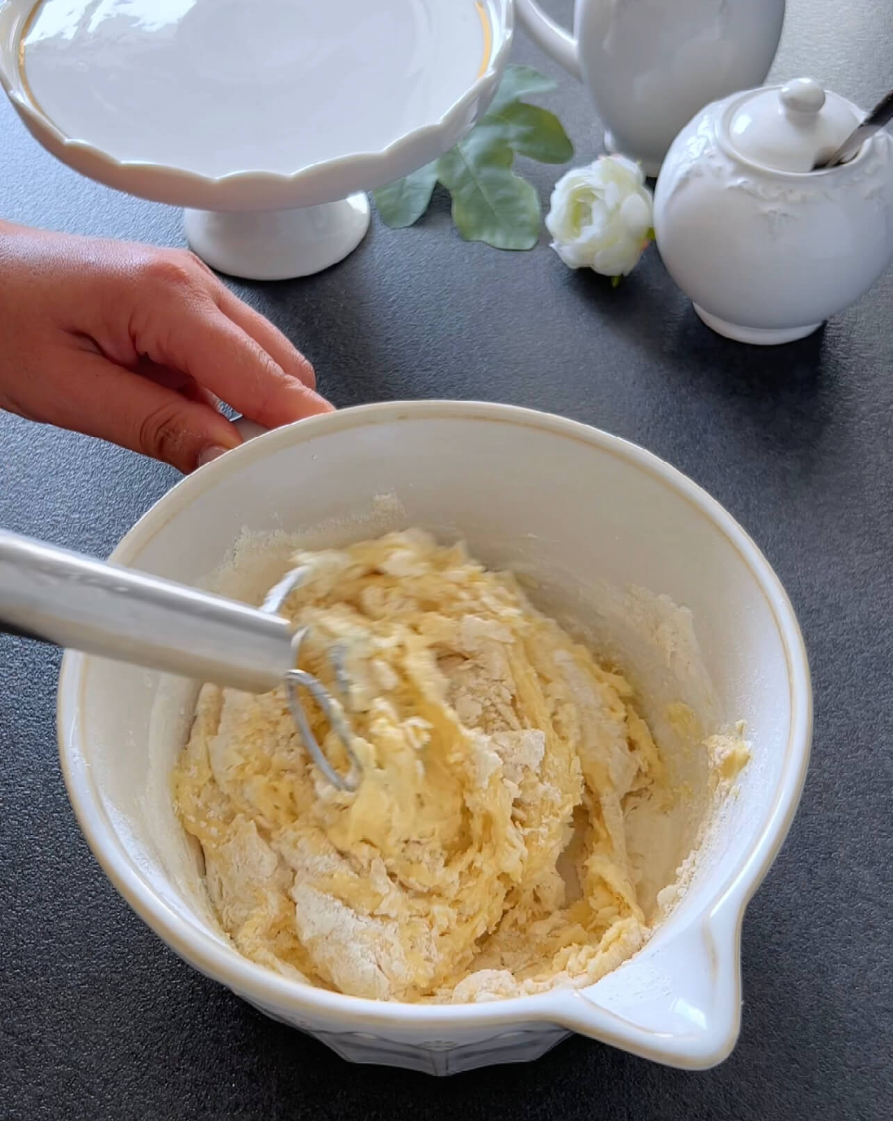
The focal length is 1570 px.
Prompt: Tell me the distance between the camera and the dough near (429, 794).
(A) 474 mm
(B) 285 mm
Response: A

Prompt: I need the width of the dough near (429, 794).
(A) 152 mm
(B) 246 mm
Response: A

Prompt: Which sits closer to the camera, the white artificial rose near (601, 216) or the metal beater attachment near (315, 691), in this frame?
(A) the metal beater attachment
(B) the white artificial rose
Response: A

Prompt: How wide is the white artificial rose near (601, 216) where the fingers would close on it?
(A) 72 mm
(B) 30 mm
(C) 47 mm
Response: C

